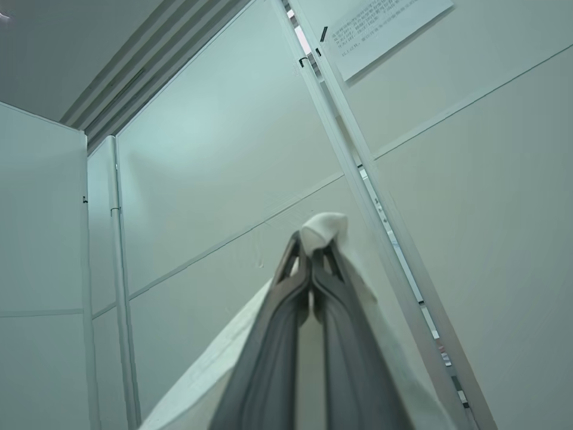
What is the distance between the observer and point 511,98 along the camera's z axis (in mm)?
420

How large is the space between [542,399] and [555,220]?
248mm

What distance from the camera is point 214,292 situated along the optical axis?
0.72 meters

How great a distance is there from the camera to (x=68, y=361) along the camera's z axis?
813mm

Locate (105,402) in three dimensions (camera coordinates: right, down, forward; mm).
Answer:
(-520, 538, 845)

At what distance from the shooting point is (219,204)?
0.77 metres

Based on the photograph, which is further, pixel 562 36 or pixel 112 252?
pixel 112 252

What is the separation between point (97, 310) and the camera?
3.137ft

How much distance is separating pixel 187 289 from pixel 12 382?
455 mm

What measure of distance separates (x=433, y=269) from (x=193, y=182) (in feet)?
2.15

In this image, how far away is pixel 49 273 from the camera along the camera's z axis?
0.86 metres

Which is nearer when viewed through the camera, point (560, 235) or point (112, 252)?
point (560, 235)

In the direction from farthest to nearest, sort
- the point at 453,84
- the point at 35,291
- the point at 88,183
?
the point at 88,183 → the point at 35,291 → the point at 453,84

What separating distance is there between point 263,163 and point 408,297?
434 mm

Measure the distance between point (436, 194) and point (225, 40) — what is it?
2.470 feet

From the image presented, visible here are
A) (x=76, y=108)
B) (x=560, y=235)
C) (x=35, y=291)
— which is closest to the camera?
(x=560, y=235)

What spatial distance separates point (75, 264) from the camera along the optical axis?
3.061ft

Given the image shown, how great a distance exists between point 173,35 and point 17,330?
4.945 ft

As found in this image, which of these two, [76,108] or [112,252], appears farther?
[76,108]

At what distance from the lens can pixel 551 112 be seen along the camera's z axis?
38.5 cm

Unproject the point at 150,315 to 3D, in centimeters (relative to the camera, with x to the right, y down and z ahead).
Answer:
(-38.3, 28.4, 84.0)

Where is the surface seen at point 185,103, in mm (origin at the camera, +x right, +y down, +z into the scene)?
(-314, -349, 921)

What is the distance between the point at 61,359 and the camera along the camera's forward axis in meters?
0.80
